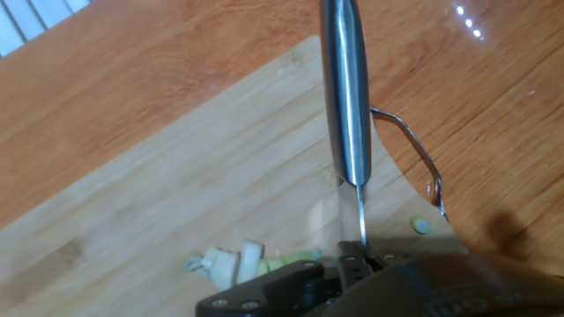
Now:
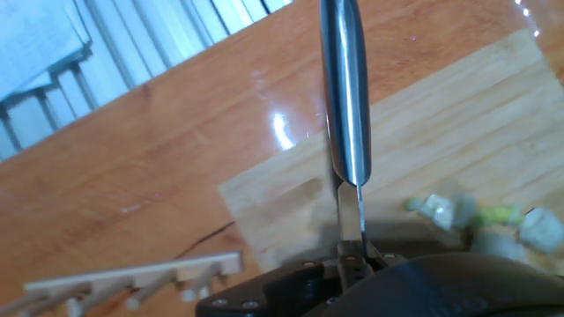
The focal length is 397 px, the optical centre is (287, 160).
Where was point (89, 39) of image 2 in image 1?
out of view
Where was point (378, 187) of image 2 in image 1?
[153, 243]
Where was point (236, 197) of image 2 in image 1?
out of view
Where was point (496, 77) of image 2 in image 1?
[287, 96]
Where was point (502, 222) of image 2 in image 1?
hidden
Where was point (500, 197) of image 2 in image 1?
[302, 242]
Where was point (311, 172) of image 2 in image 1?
[68, 233]
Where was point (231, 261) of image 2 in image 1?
out of view
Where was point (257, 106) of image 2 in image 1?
[14, 153]
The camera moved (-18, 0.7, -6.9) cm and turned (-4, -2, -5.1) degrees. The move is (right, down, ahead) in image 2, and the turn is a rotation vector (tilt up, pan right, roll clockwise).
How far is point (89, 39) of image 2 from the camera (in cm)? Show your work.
In image 1: out of view, so can't triangulate
Depth ≈ 41.0 cm
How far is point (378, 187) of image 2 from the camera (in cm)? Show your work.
In image 1: (153, 243)
Lens distortion: small
Corrected for the turn = (153, 243) rotated by (4, 2, 5.1) degrees = (164, 202)
Disparity in x = 164 − 378 = -214 px
Pixels from centre = 164 − 287 = -123 px
Depth = (focal length × move right − pixels from centre × move ahead) ÷ disparity = (397 × (-18) − (-123) × (-6.9)) ÷ (-214) = (-7146 − 848.7) ÷ (-214) = -7994.7 ÷ (-214) = 37.4 cm
